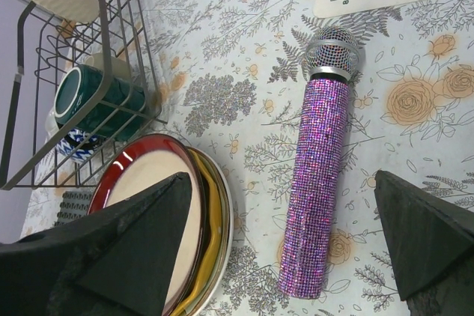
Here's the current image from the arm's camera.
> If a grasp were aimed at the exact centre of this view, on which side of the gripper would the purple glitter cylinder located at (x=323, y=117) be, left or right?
Right.
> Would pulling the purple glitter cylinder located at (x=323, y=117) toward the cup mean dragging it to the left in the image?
Yes.
